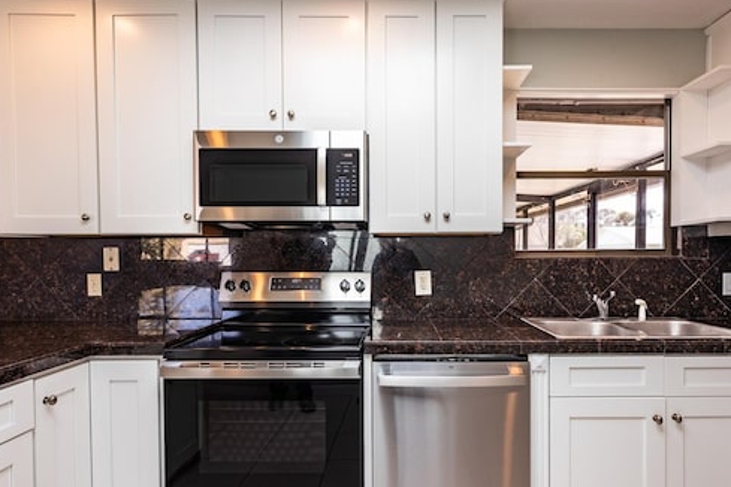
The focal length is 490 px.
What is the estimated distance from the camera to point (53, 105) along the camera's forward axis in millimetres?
2187

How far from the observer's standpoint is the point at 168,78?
215cm

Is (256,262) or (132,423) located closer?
(132,423)

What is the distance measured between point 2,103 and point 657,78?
2.98 m

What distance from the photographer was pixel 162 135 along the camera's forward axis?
2153 millimetres

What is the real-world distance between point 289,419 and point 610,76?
2184 millimetres

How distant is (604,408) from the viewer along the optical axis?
1.75 meters

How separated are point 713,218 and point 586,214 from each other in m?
0.55

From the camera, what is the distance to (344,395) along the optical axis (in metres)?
1.74

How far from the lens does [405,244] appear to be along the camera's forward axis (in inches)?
94.3

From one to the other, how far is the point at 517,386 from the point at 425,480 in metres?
0.48

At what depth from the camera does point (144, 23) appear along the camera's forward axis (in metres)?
2.16

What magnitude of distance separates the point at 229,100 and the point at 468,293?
1388 mm

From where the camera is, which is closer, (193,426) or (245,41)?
(193,426)

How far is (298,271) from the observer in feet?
7.86

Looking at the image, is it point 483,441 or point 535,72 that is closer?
point 483,441

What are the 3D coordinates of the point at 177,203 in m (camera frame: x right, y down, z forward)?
(-0.79, -0.16, 2.15)

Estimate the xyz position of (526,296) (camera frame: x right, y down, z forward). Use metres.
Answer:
(0.80, 0.26, 2.36)

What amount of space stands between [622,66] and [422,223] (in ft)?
4.40

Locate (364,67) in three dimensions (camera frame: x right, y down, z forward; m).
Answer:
(0.00, -0.74, 2.10)

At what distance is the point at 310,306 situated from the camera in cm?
232
